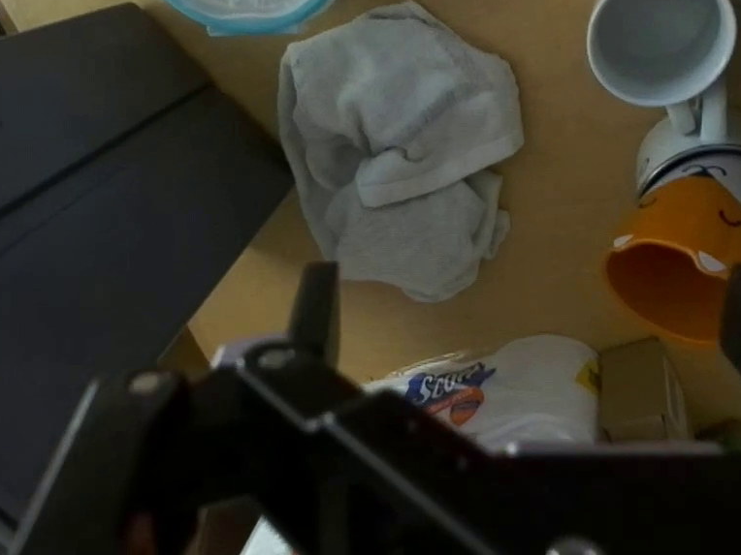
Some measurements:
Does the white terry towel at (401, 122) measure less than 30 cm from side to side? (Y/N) Y
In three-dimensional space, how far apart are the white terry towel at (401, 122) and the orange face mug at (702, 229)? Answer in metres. 0.206 m
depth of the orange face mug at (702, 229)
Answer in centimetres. 36.4 cm
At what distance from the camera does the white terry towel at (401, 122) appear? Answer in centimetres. 48.3 cm
